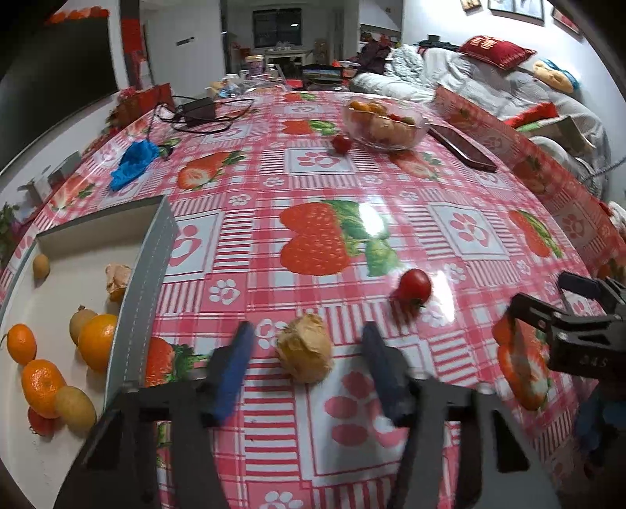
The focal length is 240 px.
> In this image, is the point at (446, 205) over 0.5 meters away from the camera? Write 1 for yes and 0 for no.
0
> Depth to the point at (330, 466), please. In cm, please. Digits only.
8.1
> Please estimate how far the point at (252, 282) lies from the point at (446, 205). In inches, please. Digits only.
7.5
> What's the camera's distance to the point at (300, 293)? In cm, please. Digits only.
14.0
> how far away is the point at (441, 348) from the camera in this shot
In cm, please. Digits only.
11.6
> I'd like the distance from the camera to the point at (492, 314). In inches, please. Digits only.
5.0
